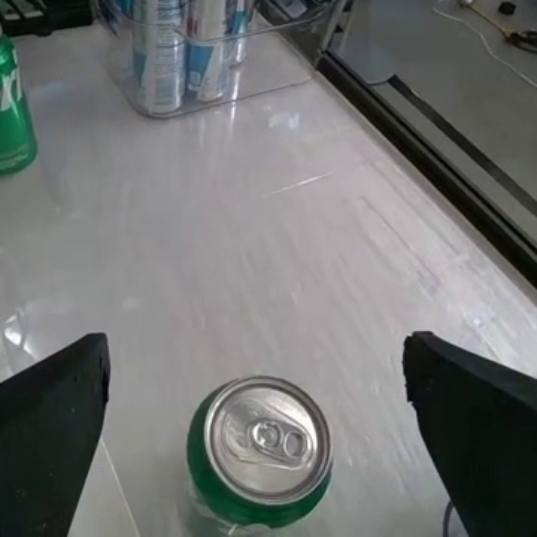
the green soda can at pixel (260, 437) vert. offset from the tool axis, wrist cam (m; count up as positive) = -0.083
approach-axis distance from the jaw tips to the green soda can at pixel (260, 437) (m) = 0.071
